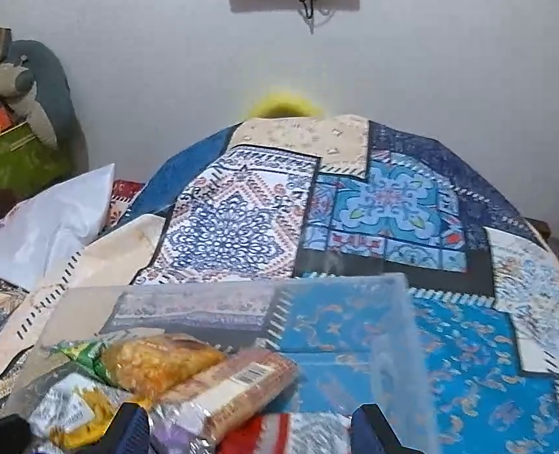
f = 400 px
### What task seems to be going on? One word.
Packing

### Estimate the true distance between the long biscuit roll at column 232, row 396 and pixel column 124, row 384.
Around 0.068 m

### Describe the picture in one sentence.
A clear plastic bin holding several packaged snacks sits in front of a colourful patchwork-patterned cover, with a pale wall behind.

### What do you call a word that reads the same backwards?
A palindrome

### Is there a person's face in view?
No, no face is visible.

### is the long biscuit roll at column 232, row 396 nearer to camera compared to pixel column 432, row 11
Yes

### Camera-to-pixel column 458, row 292 range?
Around 0.408 m

### When you look at this photo, can you tell me which of the two, pixel column 124, row 384 or pixel column 204, row 27, is positioned farther away from the camera that took it?
Pixel column 204, row 27

